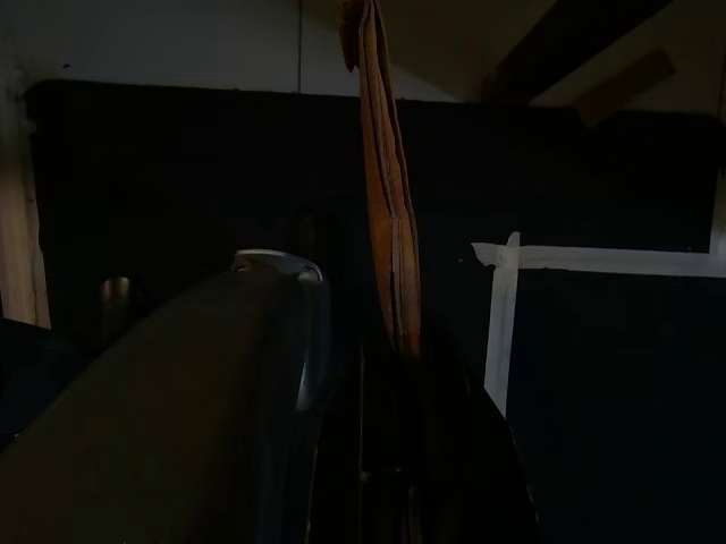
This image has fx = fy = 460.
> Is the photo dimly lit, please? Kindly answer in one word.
Yes
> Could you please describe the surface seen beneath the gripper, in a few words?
A dark mat on a pale surface
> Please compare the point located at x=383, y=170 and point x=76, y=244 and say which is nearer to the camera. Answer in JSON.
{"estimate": "point located at x=383, y=170"}
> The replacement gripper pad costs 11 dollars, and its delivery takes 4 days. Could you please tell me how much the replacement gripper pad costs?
The replacement gripper pad costs 11 dollars.
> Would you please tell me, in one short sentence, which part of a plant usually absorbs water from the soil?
The roots usually absorb water from the soil.
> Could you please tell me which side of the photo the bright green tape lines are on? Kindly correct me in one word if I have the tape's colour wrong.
White
